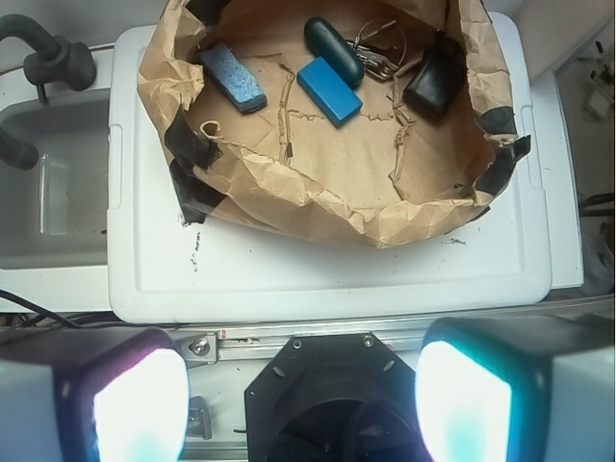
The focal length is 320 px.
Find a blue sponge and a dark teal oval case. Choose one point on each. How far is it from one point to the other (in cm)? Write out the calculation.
Blue sponge: pixel (233, 77), depth ~ 27.7 cm
Dark teal oval case: pixel (333, 38), depth ~ 27.8 cm
Gap across the image ~ 9.7 cm
Depth gap = 27.8 - 27.7 = 0.1 cm
Straight-line distance = sqrt(gap across the image**2 + depth gap**2) = sqrt(9.7**2 + 0.1**2) = 9.7 cm
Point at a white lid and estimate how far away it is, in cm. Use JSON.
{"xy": [327, 273], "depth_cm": 29.0}
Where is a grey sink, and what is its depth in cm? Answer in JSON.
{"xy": [48, 193], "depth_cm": 31.8}
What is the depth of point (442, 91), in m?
0.275
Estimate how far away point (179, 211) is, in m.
0.297
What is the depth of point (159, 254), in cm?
29.5
